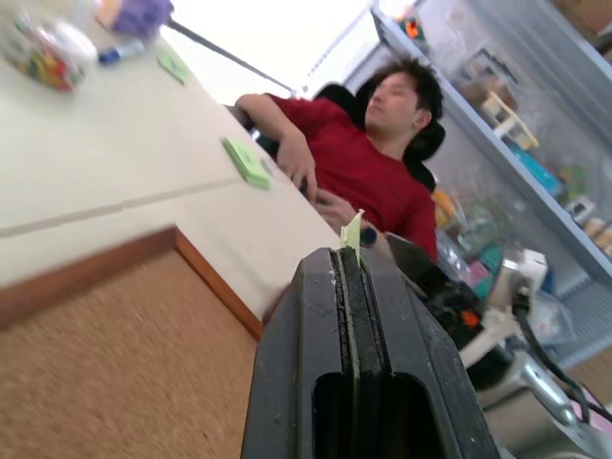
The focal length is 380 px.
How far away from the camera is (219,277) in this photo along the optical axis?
12.22 inches

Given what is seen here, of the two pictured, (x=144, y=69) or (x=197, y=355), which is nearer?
(x=197, y=355)

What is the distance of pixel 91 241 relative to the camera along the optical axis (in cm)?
25.1

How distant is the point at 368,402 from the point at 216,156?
493 millimetres

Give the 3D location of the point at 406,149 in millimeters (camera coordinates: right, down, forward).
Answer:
(293, -237, 1093)

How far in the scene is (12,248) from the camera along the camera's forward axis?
20.6 cm

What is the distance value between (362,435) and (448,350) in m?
0.02

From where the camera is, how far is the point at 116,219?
28.3 centimetres

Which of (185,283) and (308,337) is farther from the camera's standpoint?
(185,283)

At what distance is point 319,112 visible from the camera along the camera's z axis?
102.7 cm

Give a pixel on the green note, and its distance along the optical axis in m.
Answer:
(353, 233), 0.106 m

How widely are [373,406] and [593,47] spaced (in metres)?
1.58

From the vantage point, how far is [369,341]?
0.208 feet

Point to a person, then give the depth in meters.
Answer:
(362, 162), 0.996 meters

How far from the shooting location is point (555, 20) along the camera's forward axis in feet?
4.00

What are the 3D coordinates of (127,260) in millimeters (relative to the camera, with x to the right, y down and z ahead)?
(-118, 19, 249)

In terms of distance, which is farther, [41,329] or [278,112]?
[278,112]

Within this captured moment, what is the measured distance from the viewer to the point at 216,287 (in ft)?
0.98

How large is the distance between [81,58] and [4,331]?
0.27 m
